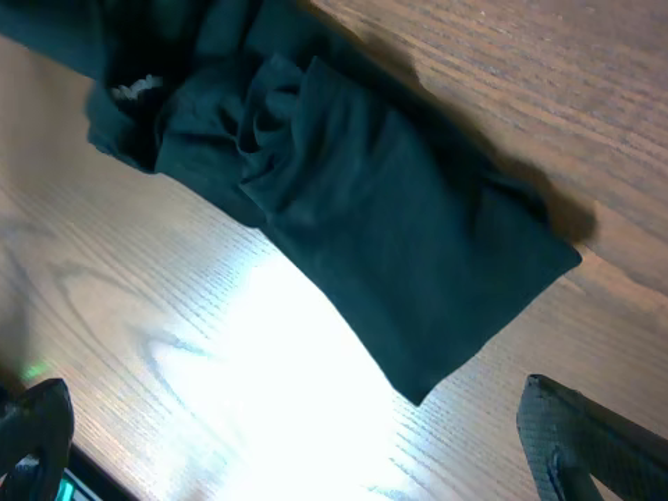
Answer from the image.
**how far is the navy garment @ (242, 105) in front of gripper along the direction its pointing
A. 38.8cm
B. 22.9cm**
B

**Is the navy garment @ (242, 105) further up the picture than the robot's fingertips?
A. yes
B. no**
A

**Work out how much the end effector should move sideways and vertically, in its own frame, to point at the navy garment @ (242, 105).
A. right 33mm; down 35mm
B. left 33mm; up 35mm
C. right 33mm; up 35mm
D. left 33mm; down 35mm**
B

